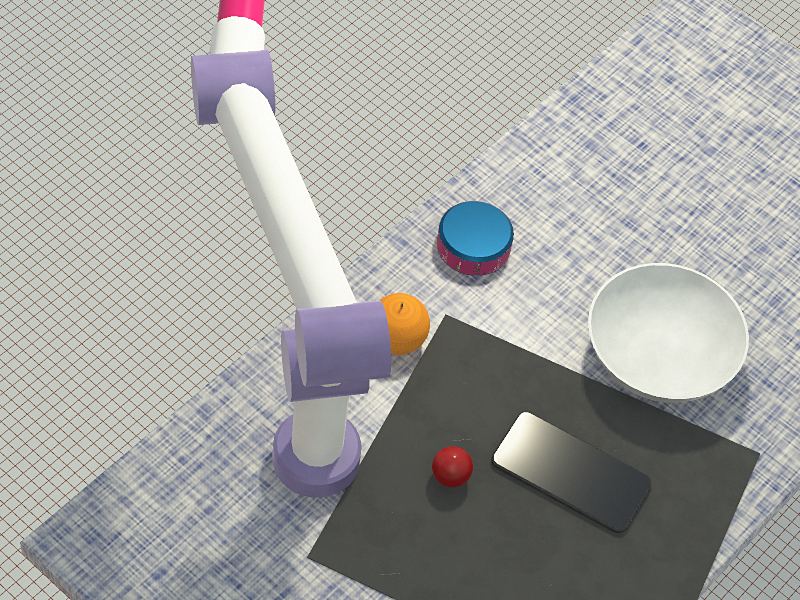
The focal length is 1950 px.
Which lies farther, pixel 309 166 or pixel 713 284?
pixel 309 166

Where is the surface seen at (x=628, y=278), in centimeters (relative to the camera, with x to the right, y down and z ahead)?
(25.3, -2.4, 216.2)

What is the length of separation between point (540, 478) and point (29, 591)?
35.56 inches

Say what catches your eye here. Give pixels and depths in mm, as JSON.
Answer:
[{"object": "phone", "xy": [571, 472], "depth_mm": 2060}, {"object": "ball", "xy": [452, 466], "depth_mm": 2015}]

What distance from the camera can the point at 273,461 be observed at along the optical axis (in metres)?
2.034

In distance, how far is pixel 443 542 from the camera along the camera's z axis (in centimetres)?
201.1

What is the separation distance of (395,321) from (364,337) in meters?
0.373

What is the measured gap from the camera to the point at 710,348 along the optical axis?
7.082ft

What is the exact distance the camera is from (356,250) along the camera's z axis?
9.854 ft

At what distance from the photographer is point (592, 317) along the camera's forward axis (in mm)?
2122

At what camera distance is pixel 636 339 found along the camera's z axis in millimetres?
2168

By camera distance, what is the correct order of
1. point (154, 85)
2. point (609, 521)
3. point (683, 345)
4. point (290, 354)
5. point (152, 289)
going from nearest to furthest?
1. point (290, 354)
2. point (609, 521)
3. point (683, 345)
4. point (152, 289)
5. point (154, 85)

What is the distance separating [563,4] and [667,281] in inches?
49.10

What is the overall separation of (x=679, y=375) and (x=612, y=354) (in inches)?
3.04

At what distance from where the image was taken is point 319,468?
6.587 ft

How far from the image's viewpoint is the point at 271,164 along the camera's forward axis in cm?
184.6

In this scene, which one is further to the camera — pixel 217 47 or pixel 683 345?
pixel 683 345

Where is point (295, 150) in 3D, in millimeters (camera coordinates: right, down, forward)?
(-166, -238, 3103)
